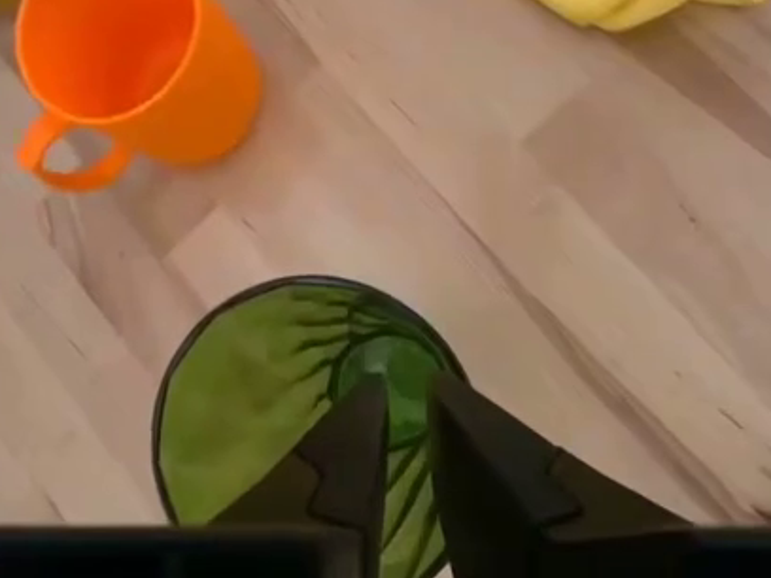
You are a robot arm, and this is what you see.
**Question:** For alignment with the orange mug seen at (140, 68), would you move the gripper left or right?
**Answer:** left

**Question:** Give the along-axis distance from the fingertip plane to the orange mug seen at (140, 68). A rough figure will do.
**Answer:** 10 inches

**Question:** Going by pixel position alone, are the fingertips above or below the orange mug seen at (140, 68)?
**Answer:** below

